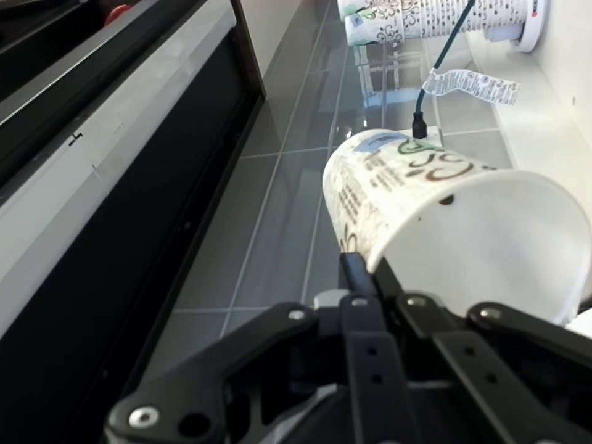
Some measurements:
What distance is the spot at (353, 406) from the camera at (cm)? 8.0 centimeters
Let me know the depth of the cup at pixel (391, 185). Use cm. 17.0 centimeters
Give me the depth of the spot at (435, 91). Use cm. 91.4 centimeters
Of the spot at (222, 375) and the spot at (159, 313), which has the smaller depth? the spot at (222, 375)
